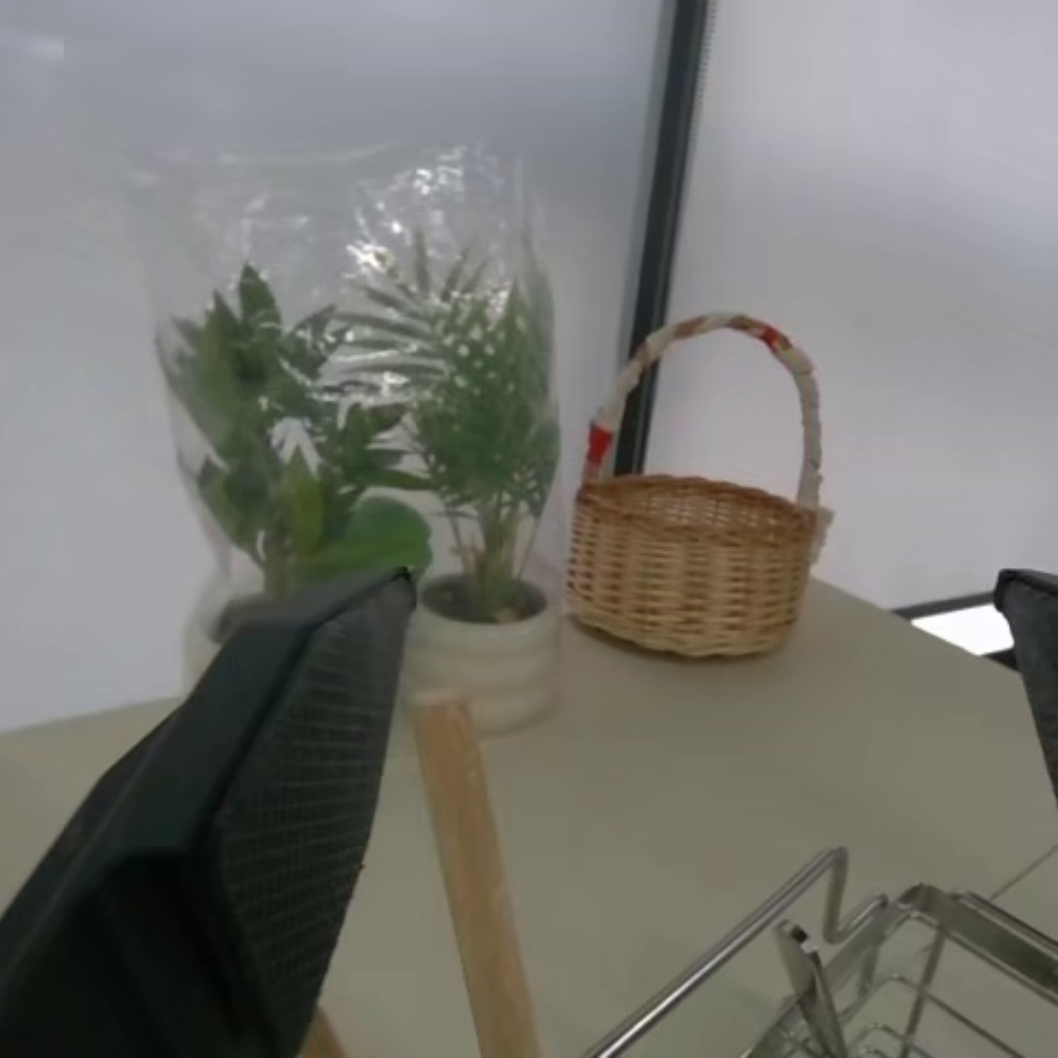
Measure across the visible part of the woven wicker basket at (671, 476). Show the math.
True size ≈ 19.3 cm
Opposite edges: (586, 459), (817, 507)
Size in the image = √((817 - 586)² + (507 - 459)²) = 236 px
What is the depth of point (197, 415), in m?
0.450
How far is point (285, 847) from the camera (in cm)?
6.8
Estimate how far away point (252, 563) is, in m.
0.470
